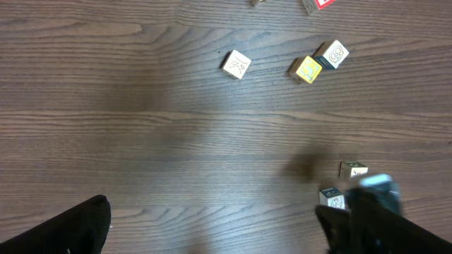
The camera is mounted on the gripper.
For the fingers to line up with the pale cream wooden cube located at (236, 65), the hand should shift 0.5 in right.
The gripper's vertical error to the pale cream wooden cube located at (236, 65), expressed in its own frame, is 0.4 in up.
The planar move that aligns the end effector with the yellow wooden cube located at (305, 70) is 4.4 in right and 0.1 in up.
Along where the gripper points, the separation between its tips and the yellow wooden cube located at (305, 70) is 10.2 in.
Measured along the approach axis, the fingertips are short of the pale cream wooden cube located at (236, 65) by 9.8 in.
